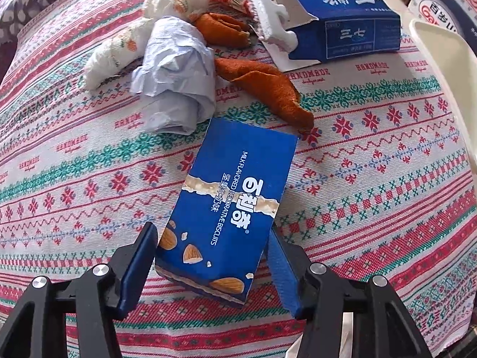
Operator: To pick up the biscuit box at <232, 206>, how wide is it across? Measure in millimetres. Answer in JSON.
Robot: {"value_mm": 50}
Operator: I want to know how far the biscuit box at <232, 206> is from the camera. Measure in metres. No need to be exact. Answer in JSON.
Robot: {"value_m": 0.11}
